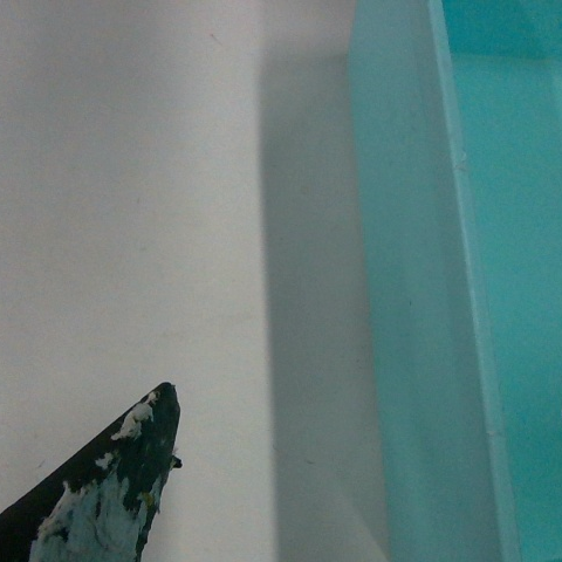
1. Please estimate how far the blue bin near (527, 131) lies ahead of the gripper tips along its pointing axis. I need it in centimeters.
About 14.7 centimeters.
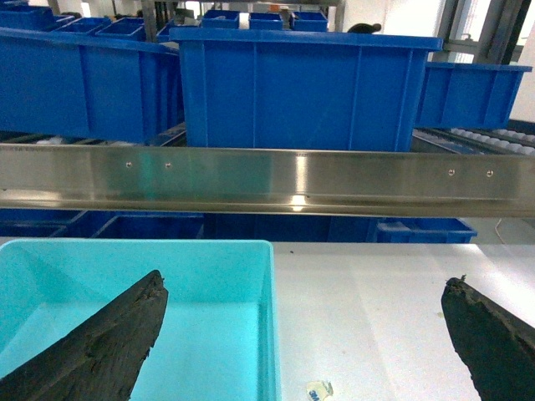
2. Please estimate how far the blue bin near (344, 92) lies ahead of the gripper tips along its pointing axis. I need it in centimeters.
About 39.7 centimeters.
